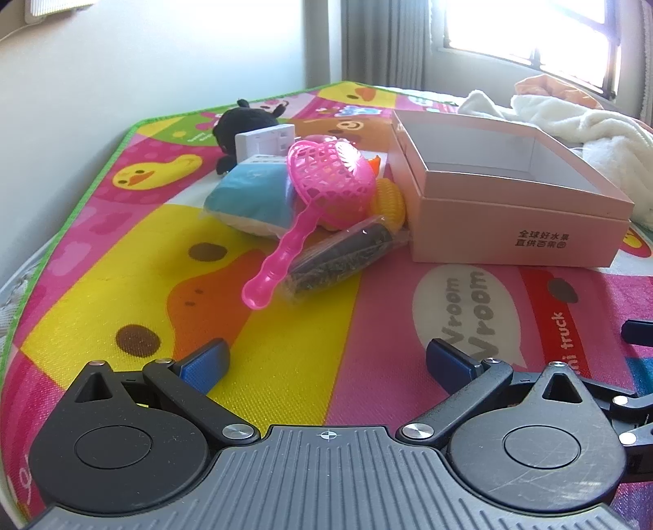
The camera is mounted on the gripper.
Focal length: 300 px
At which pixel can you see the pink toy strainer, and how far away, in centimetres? x=323, y=183, 19.4 centimetres
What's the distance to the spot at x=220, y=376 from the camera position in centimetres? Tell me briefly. The spot at x=220, y=376 sits about 12.2 centimetres away.
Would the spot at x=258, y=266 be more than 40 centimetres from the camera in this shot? no
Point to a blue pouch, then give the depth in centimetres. x=253, y=195, 19.5 centimetres
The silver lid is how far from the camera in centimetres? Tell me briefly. I can't tell, because I don't see any silver lid.
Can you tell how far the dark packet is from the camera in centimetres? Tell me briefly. Approximately 18.0 centimetres.
